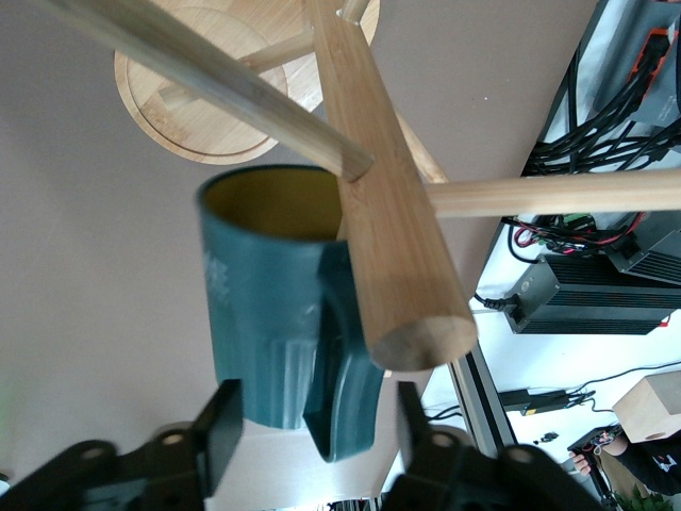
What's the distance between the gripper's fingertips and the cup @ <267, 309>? 59 mm
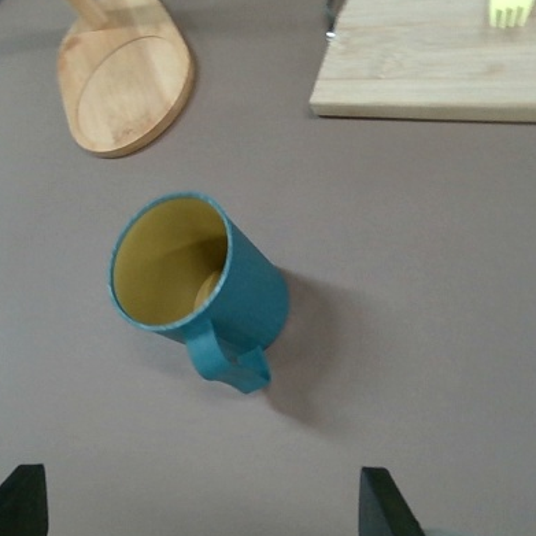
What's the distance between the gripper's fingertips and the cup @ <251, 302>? 158 mm
